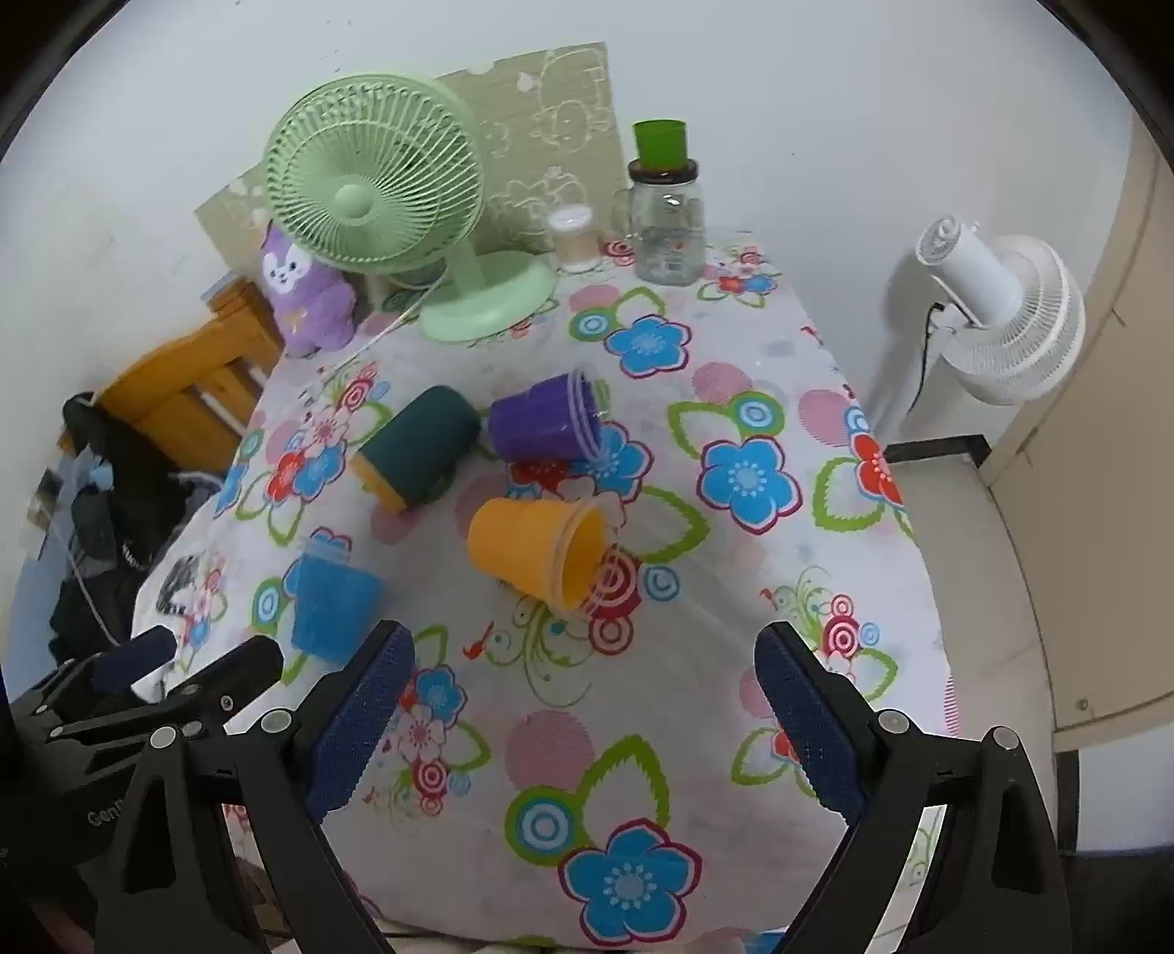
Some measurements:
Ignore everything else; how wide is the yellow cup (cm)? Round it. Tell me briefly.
To fit around the yellow cup, the fingers should spread 6 centimeters.
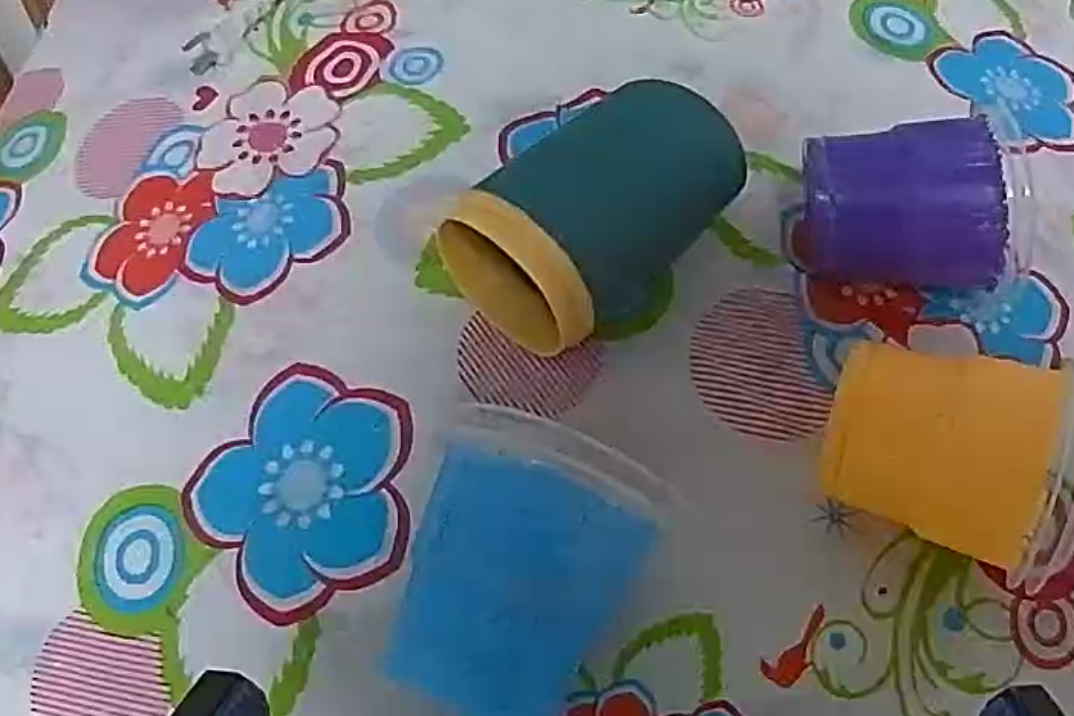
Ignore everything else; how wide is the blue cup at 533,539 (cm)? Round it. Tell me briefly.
To fit around the blue cup at 533,539, the fingers should spread 6 centimeters.
